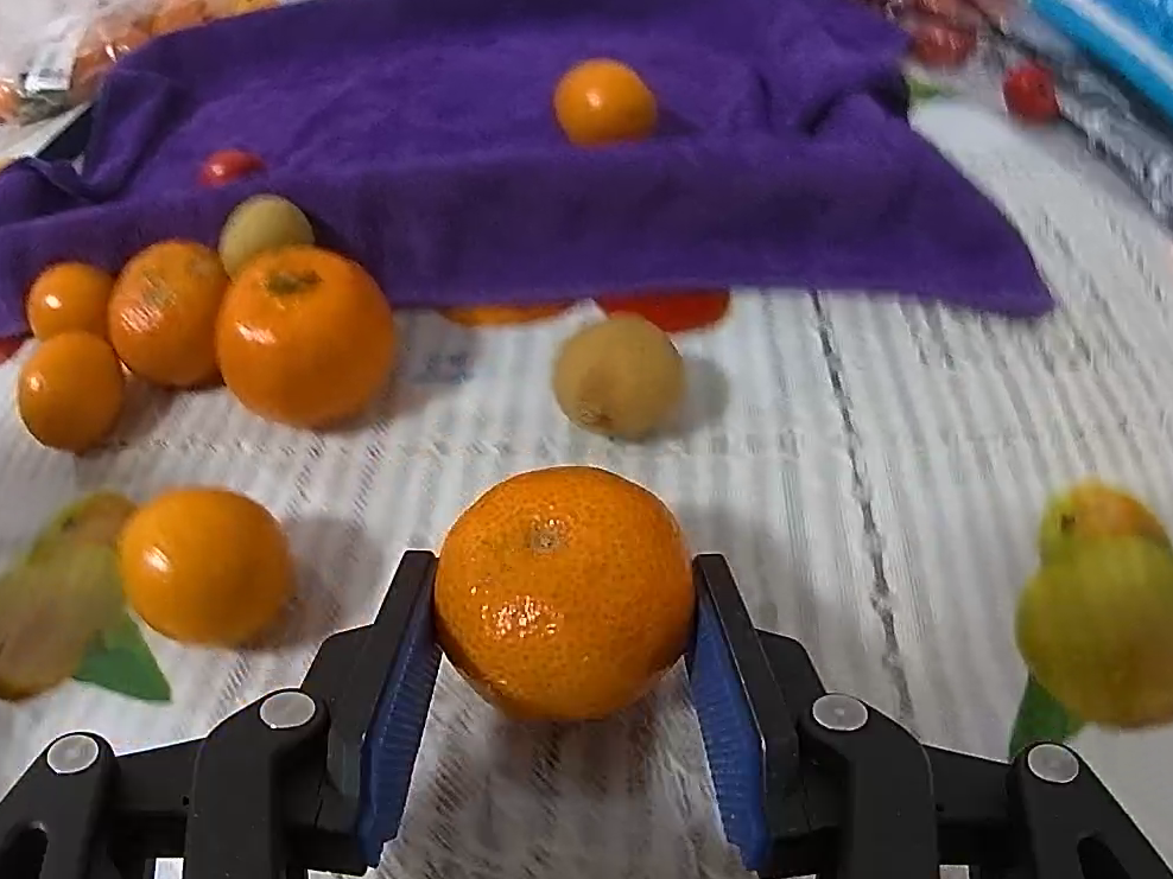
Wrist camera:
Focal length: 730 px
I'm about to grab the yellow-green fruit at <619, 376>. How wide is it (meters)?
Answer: 0.029 m.
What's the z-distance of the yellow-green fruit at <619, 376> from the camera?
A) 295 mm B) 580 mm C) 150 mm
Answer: C)
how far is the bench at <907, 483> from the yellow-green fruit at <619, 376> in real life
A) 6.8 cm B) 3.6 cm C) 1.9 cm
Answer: A)
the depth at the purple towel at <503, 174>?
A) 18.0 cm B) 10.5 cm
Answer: A)
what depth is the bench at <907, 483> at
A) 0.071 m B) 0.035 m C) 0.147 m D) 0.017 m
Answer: C)
